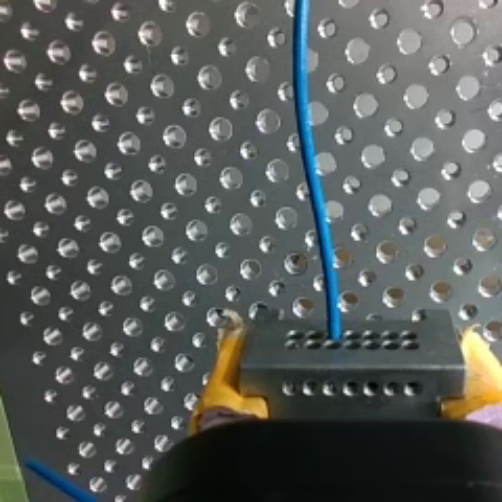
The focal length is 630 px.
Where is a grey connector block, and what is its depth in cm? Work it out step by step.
Pixel: (379, 373)
Opposite edges: (241, 366), (462, 364)
Span in pixels = √((462 - 241)² + (366 - 364)²) = 221 px
Physical span ≈ 4.0 cm
Distance = focal length · physical span / span in pixels = 630 · 4.0 / 221 = 11.4 cm
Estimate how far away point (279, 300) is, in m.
0.276
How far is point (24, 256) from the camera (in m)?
0.285
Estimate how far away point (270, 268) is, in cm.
27.2
